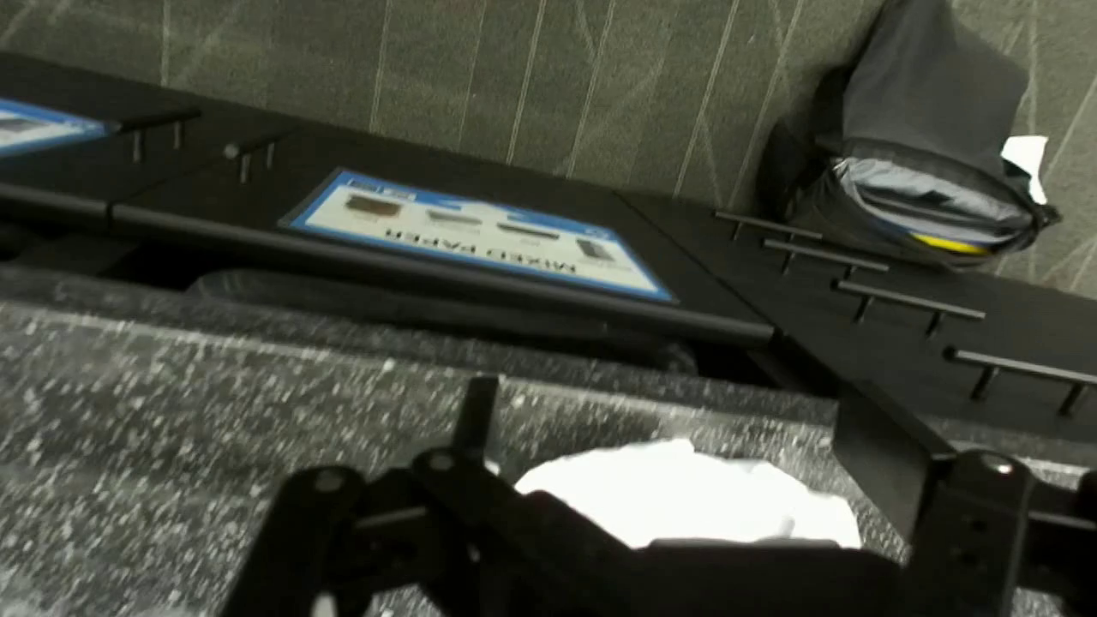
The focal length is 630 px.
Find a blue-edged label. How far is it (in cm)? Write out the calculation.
Position in the image: (367, 211)
Edge pixels: (310, 197), (648, 271)
Size in pixels = sqrt((648 - 310)^2 + (271 - 197)^2) = 346 px
Real size: about 28.6 cm
Distance from the camera = focal length * real size / size in pixels = 630 * 28.6 / 346 = 52.1 cm
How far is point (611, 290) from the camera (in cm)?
46.3
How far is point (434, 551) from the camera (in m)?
0.115
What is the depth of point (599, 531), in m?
0.090
